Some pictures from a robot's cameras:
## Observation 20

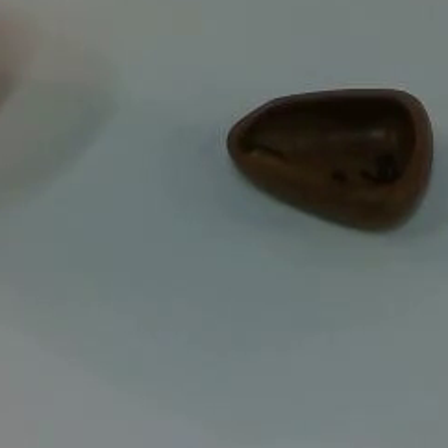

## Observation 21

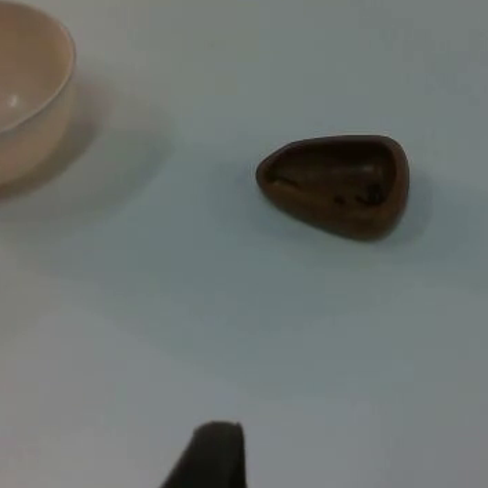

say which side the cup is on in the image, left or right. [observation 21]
Right
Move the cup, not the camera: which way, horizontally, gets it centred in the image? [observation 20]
Left
